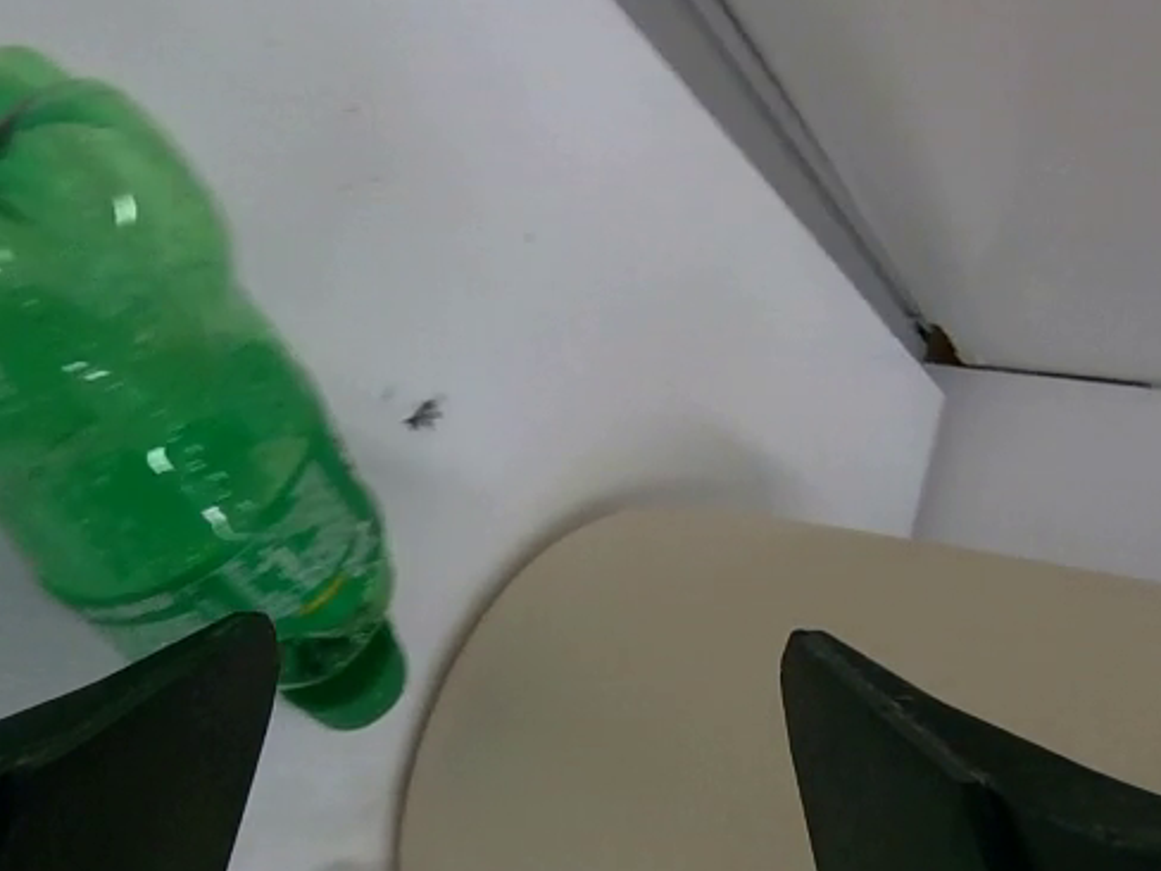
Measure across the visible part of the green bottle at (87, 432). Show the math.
Actual span: about 5.4 cm
Edges: (6, 528), (231, 267)
Span in pixels = sqrt((231 - 6)^2 + (528 - 267)^2) = 345 px
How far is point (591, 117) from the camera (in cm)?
29.9
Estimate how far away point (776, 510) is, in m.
0.485
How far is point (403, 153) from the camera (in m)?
0.241
